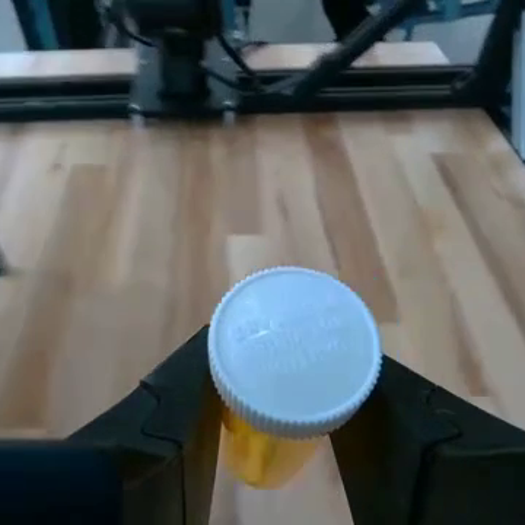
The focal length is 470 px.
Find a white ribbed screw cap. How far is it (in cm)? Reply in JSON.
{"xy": [293, 358], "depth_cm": 7.4}
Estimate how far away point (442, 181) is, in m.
0.485
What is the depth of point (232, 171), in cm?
49.8
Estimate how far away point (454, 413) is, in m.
0.066
